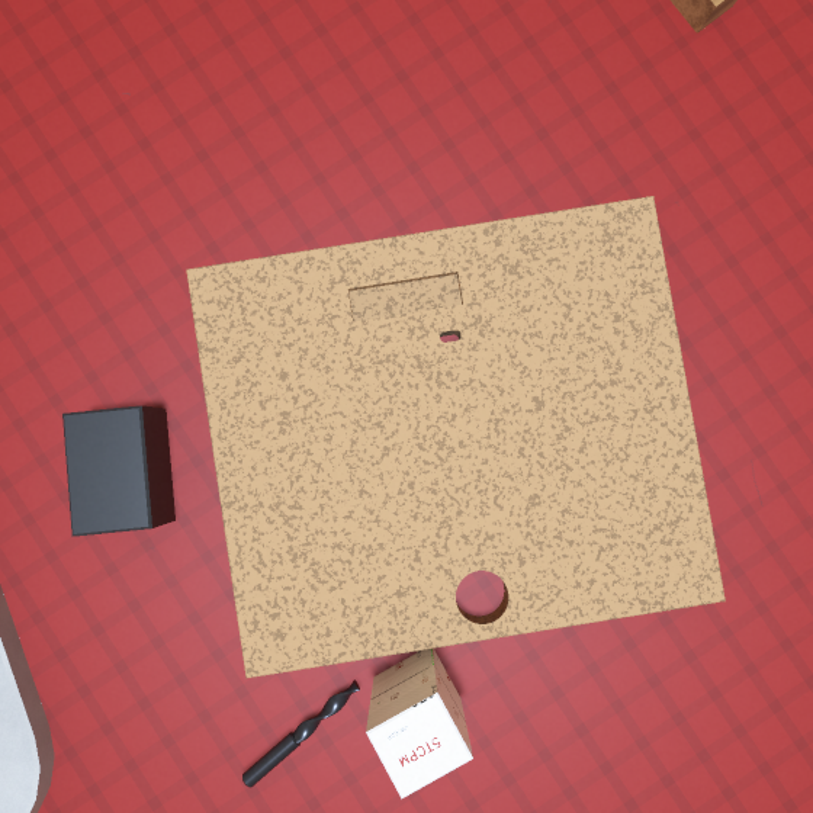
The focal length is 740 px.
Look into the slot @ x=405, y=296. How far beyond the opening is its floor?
0.2 inches

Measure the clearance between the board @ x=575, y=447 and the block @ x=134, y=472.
0.8 inches

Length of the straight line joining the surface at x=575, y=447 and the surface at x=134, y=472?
7.1 inches

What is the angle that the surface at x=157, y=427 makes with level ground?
90°

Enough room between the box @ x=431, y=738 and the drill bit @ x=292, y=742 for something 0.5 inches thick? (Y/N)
N

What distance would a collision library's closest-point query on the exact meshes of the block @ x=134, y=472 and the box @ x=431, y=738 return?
4.3 inches

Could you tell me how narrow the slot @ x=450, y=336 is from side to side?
0.2 inches

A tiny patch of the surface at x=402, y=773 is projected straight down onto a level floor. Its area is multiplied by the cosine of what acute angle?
0°

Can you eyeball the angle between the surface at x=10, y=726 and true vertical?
90°

